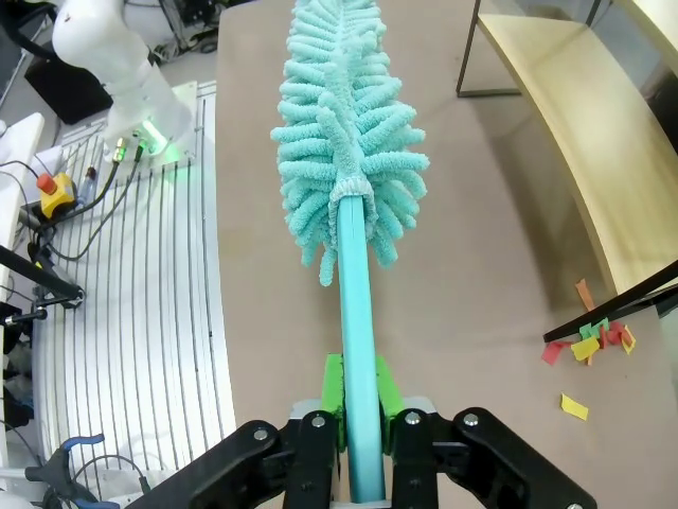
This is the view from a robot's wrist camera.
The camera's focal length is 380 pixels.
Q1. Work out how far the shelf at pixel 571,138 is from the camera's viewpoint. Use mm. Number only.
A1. 331

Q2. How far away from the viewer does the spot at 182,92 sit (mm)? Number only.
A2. 780

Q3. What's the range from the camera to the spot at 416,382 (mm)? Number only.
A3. 417

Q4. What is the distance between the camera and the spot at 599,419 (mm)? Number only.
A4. 375

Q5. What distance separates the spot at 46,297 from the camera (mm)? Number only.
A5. 548

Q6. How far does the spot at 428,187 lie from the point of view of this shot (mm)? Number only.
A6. 503

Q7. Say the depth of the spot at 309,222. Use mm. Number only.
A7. 154

